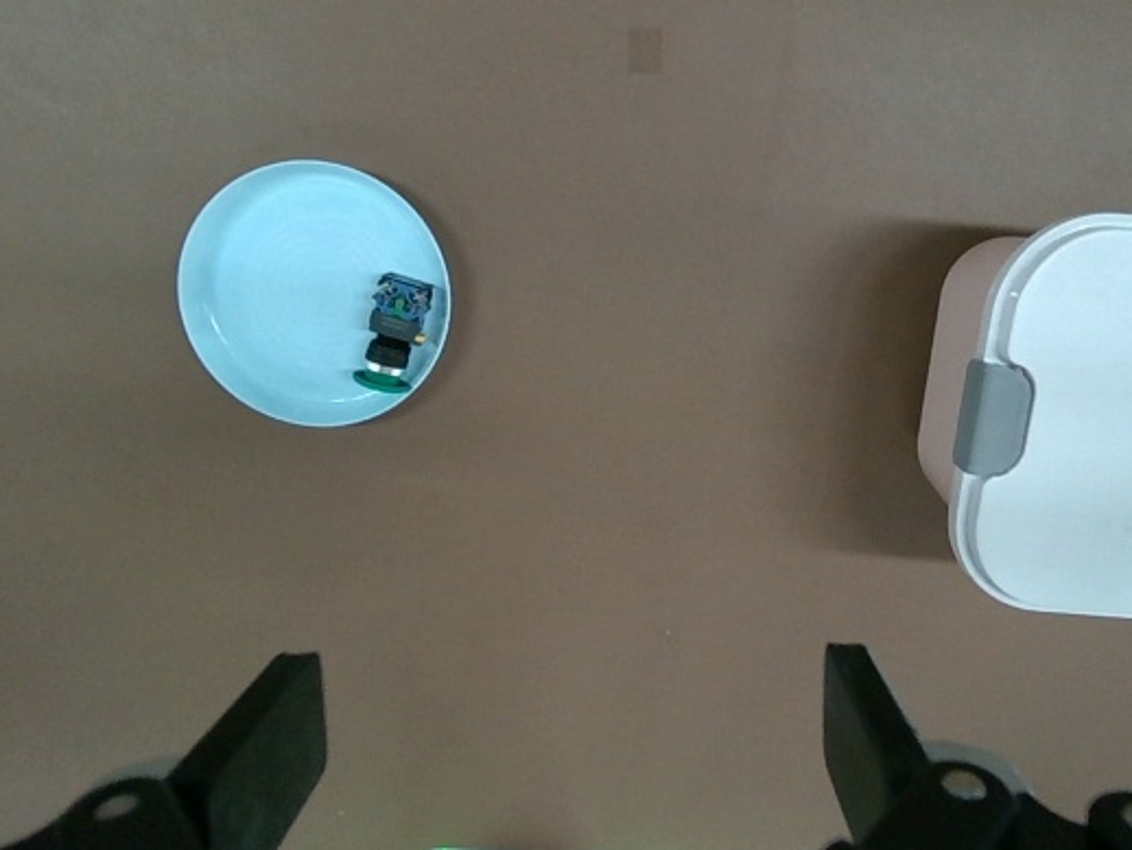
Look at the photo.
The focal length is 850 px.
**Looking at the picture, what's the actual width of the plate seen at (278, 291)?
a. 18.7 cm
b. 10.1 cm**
a. 18.7 cm

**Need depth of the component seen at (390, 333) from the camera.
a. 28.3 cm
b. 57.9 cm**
b. 57.9 cm

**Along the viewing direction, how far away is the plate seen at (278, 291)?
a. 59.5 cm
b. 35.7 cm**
a. 59.5 cm

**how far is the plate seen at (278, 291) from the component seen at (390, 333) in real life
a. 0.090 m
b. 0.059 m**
a. 0.090 m

